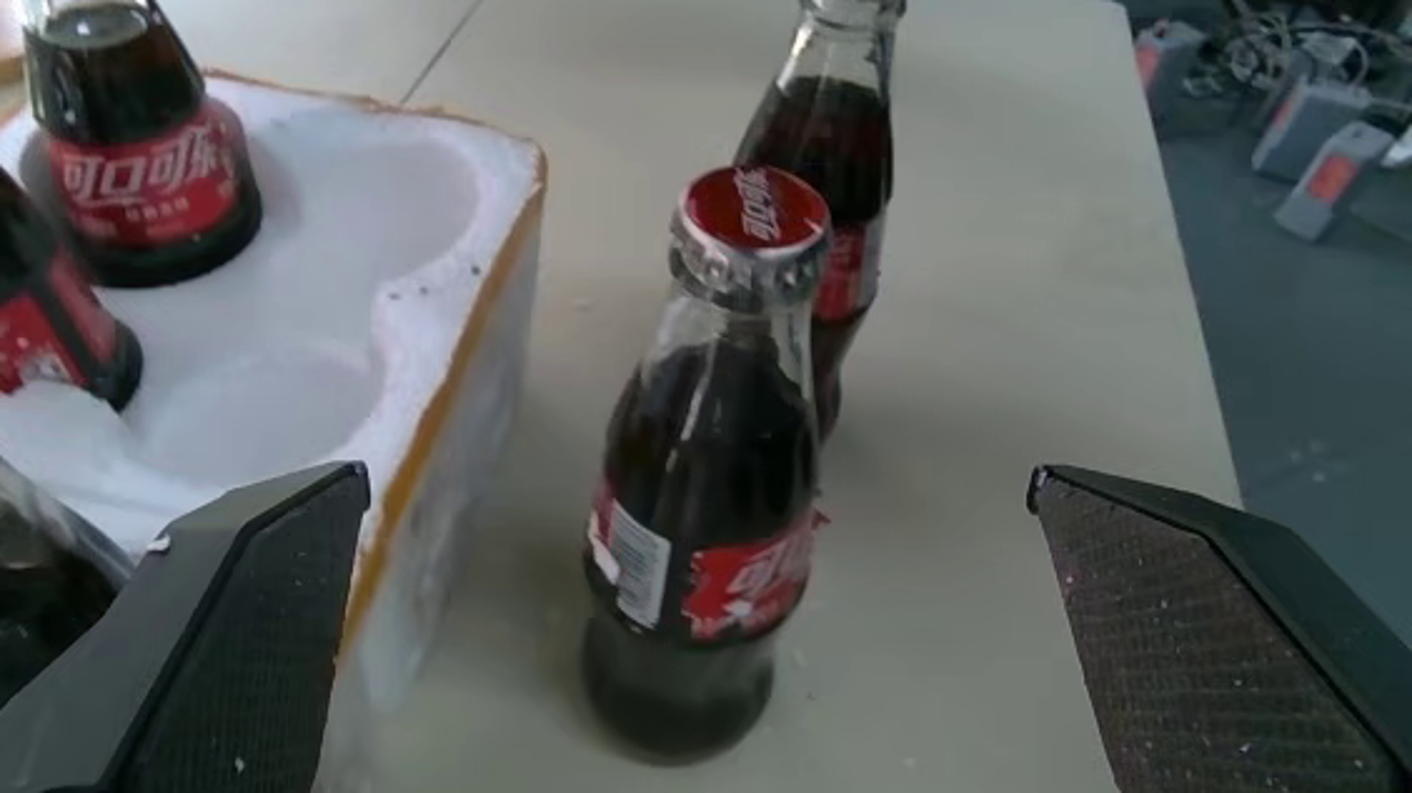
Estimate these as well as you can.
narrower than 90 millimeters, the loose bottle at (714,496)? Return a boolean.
True
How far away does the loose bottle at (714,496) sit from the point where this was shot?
Around 209 millimeters.
